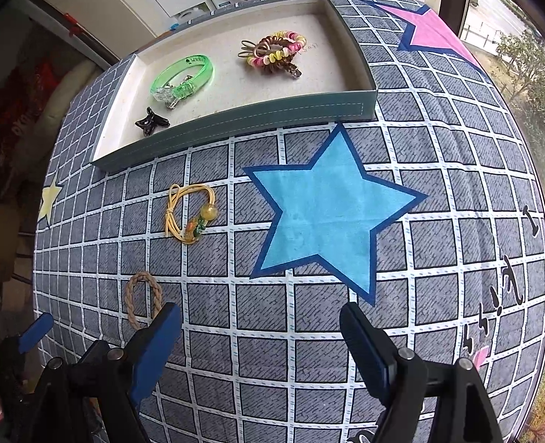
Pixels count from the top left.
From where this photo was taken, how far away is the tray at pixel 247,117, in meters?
0.169 m.
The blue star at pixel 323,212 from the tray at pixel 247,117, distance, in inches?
3.6 in.
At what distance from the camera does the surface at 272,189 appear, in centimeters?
17.5 cm.
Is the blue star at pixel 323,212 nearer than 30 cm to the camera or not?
Yes.
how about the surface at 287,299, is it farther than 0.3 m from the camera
No.
